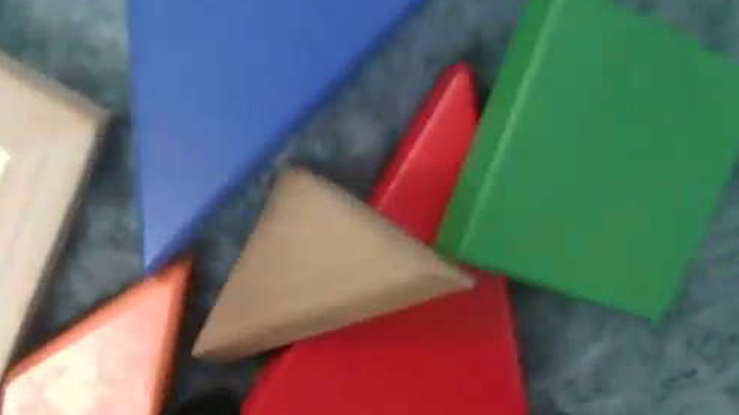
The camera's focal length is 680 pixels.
Taking the green square as reference, the tan triangle at x=318, y=267 appears on the left side in the photo.
Horizontal move in the image needed to bring the big blue triangle at x=260, y=67 to the green square: right.
The way the big blue triangle at x=260, y=67 must go, vertically in the frame, to land at the green square is down.
